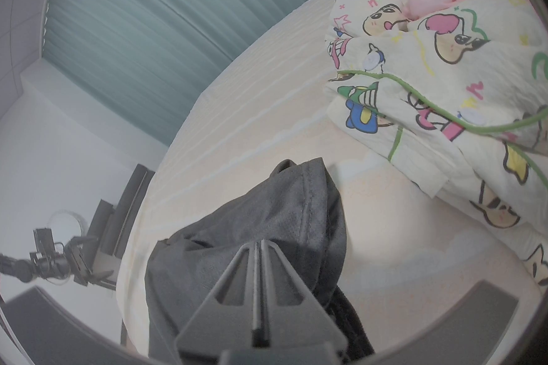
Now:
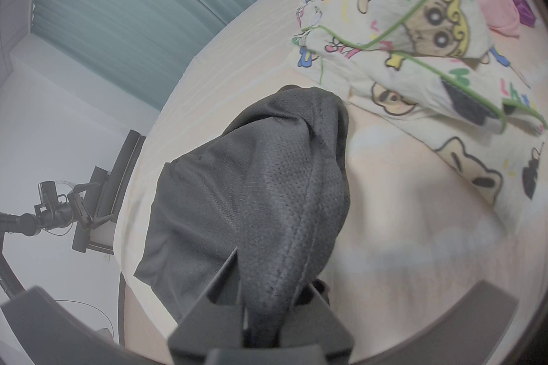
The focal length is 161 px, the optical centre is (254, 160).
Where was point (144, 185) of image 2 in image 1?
[148, 238]
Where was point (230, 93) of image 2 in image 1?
[247, 149]
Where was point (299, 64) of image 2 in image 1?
[349, 124]
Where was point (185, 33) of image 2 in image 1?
[192, 69]
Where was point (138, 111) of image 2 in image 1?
[146, 145]
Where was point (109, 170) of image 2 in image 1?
[115, 204]
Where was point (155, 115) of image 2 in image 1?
[162, 152]
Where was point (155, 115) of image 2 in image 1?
[163, 153]
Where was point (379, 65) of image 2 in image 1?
[496, 165]
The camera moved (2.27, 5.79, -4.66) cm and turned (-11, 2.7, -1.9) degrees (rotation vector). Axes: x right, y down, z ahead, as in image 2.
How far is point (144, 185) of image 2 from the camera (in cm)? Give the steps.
Match in image 1: (148, 238)
Lens distortion: too large to triangulate
Depth ≈ 44.0 cm
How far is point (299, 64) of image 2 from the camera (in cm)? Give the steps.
Match in image 1: (349, 124)
Lens distortion: too large to triangulate
Depth ≈ 15.8 cm
